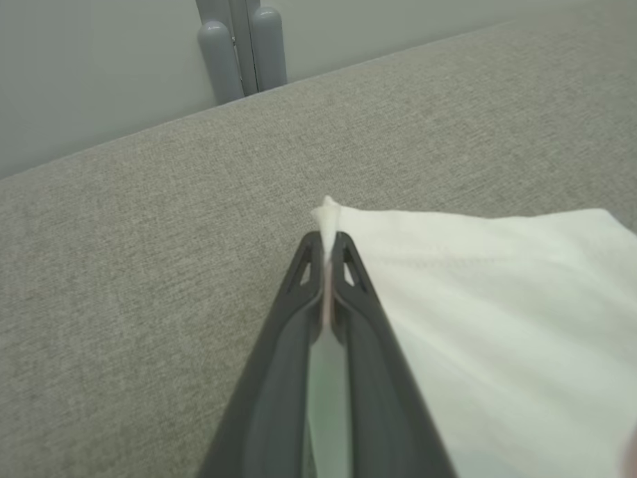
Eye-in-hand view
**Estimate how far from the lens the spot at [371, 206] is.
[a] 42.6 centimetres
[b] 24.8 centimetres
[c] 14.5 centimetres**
c

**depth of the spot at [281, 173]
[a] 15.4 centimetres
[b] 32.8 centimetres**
a

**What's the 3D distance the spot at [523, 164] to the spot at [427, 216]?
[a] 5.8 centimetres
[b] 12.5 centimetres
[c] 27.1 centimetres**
a

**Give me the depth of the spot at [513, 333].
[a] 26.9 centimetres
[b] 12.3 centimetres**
b

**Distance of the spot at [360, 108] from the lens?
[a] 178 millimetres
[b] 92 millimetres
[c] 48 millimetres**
a

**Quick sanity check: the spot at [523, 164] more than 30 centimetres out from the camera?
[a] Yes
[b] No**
b

